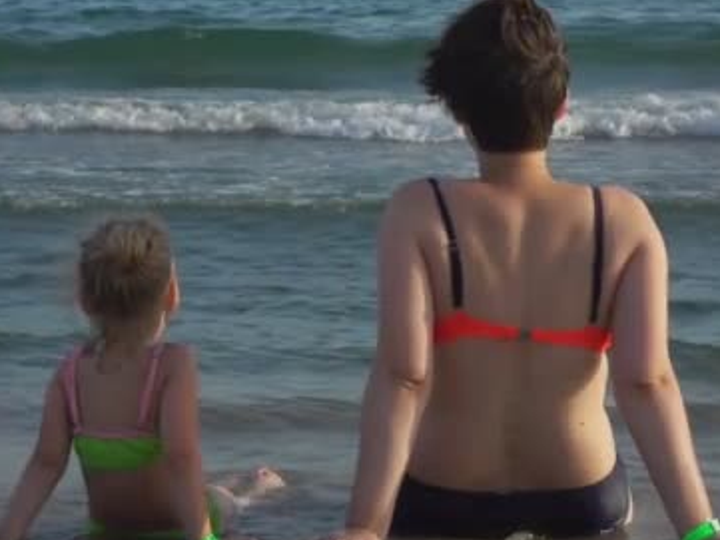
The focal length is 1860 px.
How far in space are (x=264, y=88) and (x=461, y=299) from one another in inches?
527

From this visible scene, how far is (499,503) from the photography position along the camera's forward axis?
12.5 feet

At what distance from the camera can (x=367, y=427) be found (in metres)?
3.53

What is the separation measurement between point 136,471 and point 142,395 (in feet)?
0.63

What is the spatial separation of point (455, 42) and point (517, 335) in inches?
22.9

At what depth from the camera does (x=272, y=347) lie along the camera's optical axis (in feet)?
21.5

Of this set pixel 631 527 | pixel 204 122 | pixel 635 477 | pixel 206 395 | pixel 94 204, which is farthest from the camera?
pixel 204 122

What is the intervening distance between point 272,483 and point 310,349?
1.86m

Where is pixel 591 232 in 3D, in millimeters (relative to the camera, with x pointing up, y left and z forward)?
(71, -435, 3512)

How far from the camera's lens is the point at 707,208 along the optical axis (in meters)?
9.30

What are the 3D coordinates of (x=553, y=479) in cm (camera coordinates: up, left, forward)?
(-42, -39, 379)

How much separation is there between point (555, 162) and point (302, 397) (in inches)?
237

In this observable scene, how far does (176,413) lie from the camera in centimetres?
389

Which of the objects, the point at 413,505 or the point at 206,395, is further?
the point at 206,395

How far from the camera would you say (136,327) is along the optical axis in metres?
3.94

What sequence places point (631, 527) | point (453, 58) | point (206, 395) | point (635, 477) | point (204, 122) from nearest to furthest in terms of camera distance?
point (453, 58) < point (631, 527) < point (635, 477) < point (206, 395) < point (204, 122)

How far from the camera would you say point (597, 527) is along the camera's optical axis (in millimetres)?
3881

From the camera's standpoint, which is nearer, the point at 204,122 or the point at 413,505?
the point at 413,505

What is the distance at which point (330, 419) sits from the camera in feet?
18.5

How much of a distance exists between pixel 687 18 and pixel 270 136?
29.9 ft

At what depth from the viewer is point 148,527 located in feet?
13.4

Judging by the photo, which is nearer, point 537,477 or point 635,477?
point 537,477

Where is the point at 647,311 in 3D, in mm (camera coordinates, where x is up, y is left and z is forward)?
(-78, -534, 3482)
